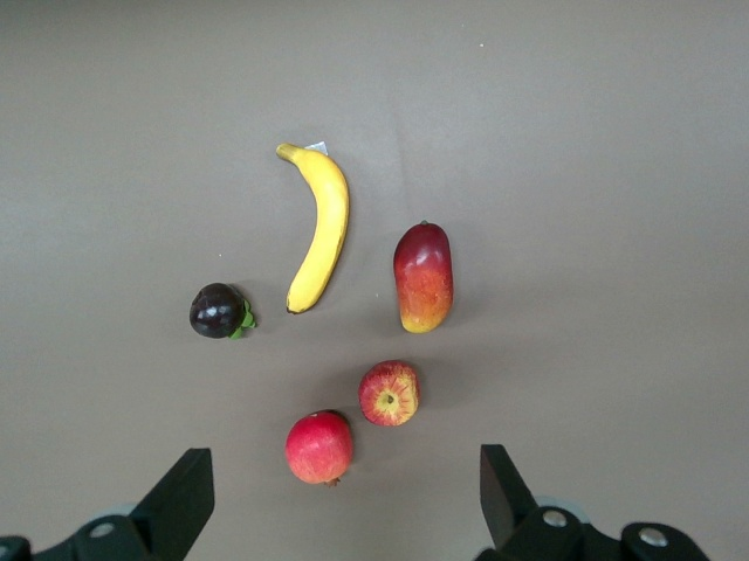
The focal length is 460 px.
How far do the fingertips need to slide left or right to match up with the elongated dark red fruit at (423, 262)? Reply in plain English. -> The TCP must translate sideways to align with the elongated dark red fruit at (423, 262), by 5.6 centimetres right.
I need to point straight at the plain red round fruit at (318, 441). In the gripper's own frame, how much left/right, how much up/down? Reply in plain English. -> In gripper coordinates, pointing the fingers straight at the plain red round fruit at (318, 441) calls for a shift of 5.6 centimetres left and 14.1 centimetres down.
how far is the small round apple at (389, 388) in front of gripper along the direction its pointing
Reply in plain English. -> The gripper's remaining advance to be level with the small round apple at (389, 388) is 32.2 centimetres.
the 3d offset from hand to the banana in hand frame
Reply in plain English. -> For the tool tip to get to the banana, move it 5.4 centimetres left, 15.8 centimetres up and 33.9 centimetres forward.
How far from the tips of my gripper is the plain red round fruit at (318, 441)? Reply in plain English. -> Straight-line range from the fingertips to the plain red round fruit at (318, 441): 36.2 centimetres.
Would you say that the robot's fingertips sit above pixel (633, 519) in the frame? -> Yes.
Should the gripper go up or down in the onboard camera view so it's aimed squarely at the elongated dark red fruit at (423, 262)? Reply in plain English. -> The gripper, to aim squarely at the elongated dark red fruit at (423, 262), must move in the image up.
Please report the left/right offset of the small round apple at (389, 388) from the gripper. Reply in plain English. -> Lining my fingers up with the small round apple at (389, 388) takes a sideways move of 2.2 centimetres right.
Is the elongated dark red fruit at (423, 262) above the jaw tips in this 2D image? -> Yes.
